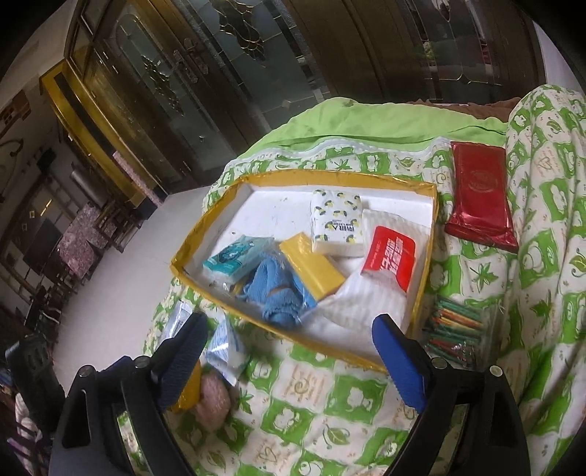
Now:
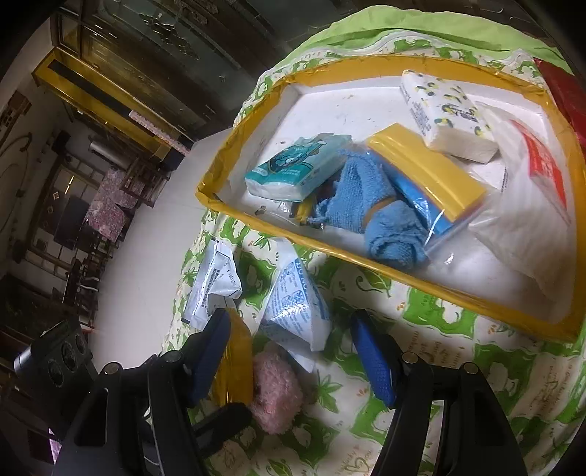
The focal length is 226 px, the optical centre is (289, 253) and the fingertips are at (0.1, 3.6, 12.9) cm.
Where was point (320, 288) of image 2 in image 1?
[241, 336]
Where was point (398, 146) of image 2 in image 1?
[295, 251]
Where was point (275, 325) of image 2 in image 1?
[213, 355]
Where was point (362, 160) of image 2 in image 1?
[271, 261]
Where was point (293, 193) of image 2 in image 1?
[228, 280]
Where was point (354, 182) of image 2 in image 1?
[264, 275]
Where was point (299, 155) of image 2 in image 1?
[236, 253]
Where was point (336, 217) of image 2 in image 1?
[252, 295]
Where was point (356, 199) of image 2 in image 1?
[263, 285]
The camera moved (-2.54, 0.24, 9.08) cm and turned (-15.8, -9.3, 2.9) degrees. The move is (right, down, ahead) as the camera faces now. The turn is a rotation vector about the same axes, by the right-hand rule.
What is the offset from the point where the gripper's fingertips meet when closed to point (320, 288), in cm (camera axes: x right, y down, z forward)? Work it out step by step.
Match in image 1: (241, 336)
Lens distortion: too large to triangulate
Depth ≈ 13.9 cm
Right of the camera = (x - centre x) * depth / focal length = (320 - 289) * 13.9 / 226 = 1.9 cm
Down from the camera = (y - centre y) * depth / focal length = (288 - 253) * 13.9 / 226 = 2.2 cm
Offset = (right, down, depth) - fingertips = (1.9, 2.2, 13.9) - (0.1, 3.6, 12.9) = (1.8, -1.4, 1.0) cm
Between the fingers? maybe
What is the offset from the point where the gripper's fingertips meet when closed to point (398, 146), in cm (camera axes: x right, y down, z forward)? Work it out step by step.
Match in image 1: (295, 251)
Lens distortion: too large to triangulate
Depth ≈ 10.9 cm
Right of the camera ≈ 6.3 cm
Down from the camera ≈ -6.2 cm
Offset = (right, down, depth) - fingertips = (6.3, -6.2, 10.9) - (0.1, 3.6, 12.9) = (6.2, -9.8, -2.0) cm
Between the fingers? no
